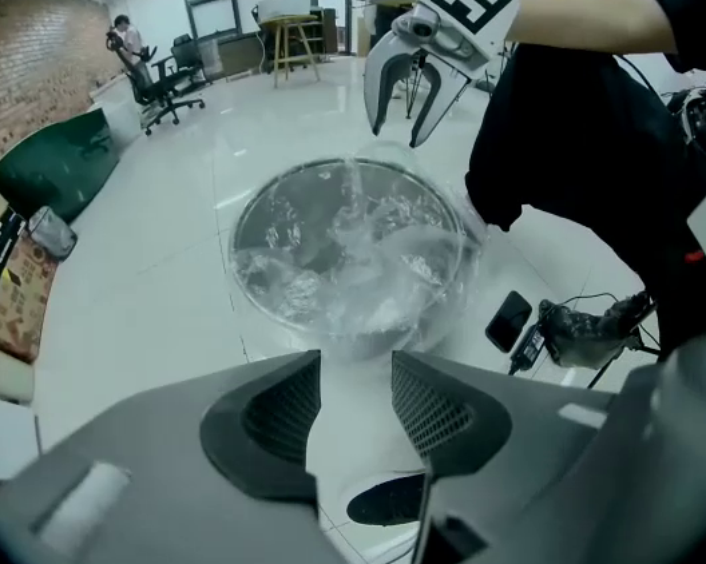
Query: Estimate the extra distance from the camera to point x=539, y=214 compared with point x=353, y=410.
A: 63.3 cm B: 39.6 cm C: 15.5 cm D: 24.8 cm
Result: D
Query: Point x=183, y=134 is how far from the camera?
A: 28.3 cm B: 43.2 cm C: 100.0 cm D: 65.7 cm
Result: C
Query: In this picture, how far from the camera is point x=371, y=427?
A: 36.2 cm B: 24.6 cm
Result: A
Query: point x=201, y=179 or point x=274, y=128 nearer to camera
A: point x=274, y=128 B: point x=201, y=179
Result: B
Query: Please report the distance between the lens and point x=444, y=110.
A: 7.7 cm B: 33.8 cm C: 70.7 cm D: 16.2 cm
Result: D
Query: Point x=353, y=410 is how far from point x=274, y=128?
A: 287.1 cm B: 132.3 cm
Result: B
